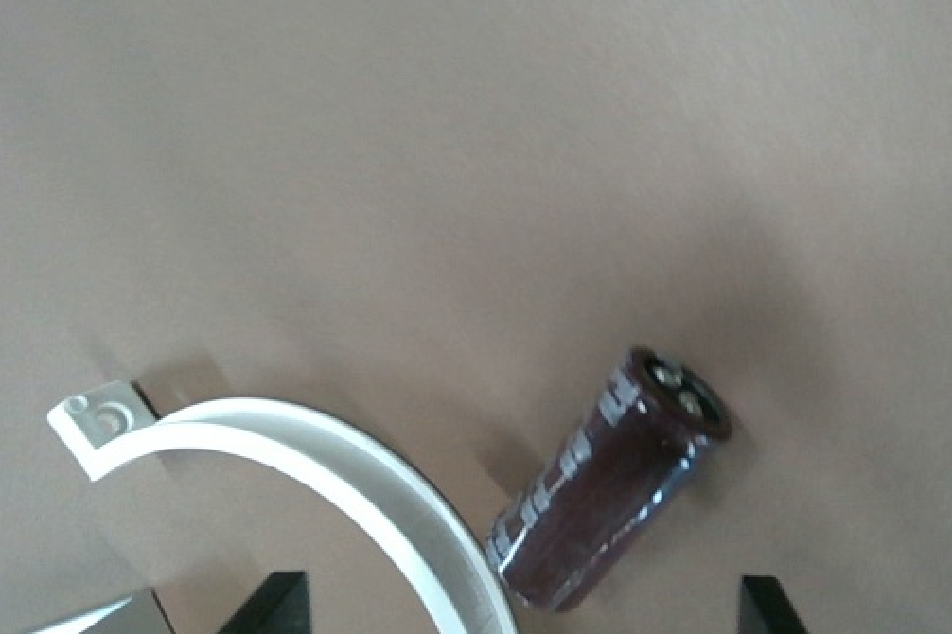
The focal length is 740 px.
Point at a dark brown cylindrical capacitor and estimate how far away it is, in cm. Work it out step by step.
Position in the image: (612, 481)
Edge pixels: (507, 584), (695, 376)
Size in pixels = sqrt((695 - 507)**2 + (584 - 376)**2) = 280 px
True size ~ 6.5 cm
Distance from the camera = focal length * true size / size in pixels = 740 * 6.5 / 280 = 17.2 cm
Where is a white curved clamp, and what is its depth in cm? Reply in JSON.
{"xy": [368, 489], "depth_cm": 19.1}
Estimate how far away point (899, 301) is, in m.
0.158
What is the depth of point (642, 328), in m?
0.178
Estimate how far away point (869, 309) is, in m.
0.160
